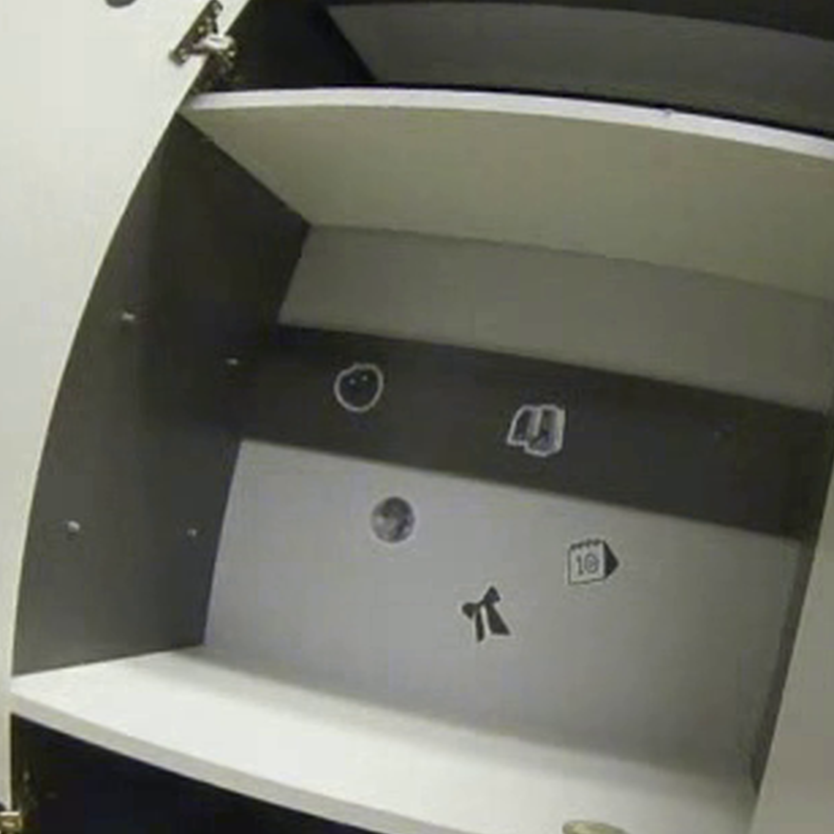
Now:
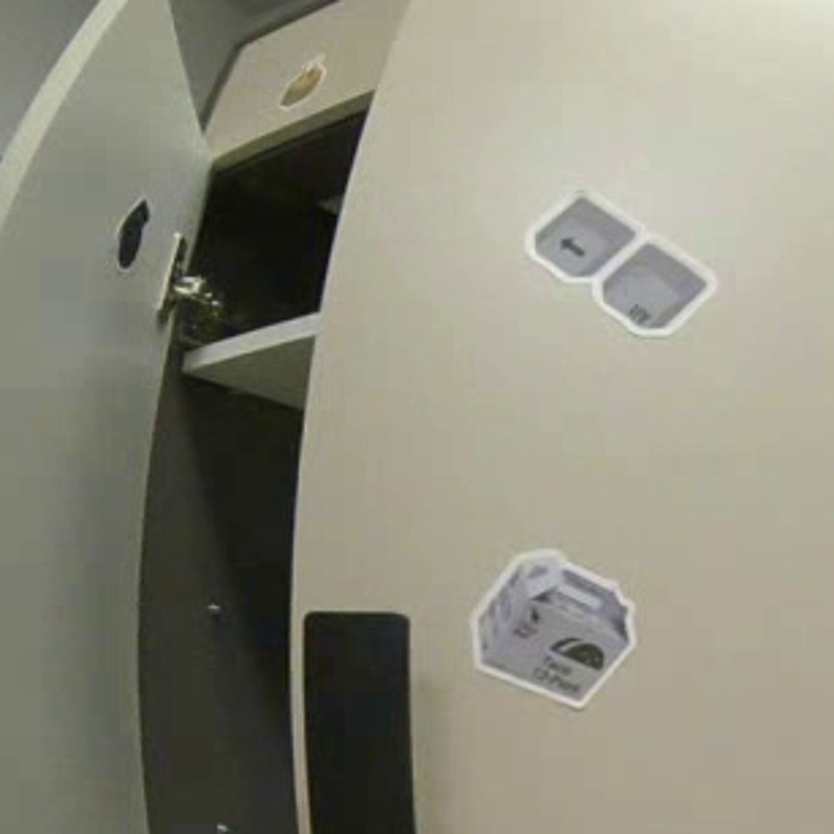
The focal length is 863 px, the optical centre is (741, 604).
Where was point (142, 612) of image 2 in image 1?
[80, 310]
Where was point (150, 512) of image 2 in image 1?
[116, 223]
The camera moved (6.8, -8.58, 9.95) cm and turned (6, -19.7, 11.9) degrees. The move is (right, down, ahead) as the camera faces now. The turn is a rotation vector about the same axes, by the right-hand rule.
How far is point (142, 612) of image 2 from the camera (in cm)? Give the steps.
Same point in image 1: (80, 310)
Lens distortion: too large to triangulate
Depth by eye ≈ 40.0 cm
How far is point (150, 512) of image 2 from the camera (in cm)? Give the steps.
Same point in image 1: (116, 223)
Lens distortion: too large to triangulate
Depth by eye ≈ 40.4 cm
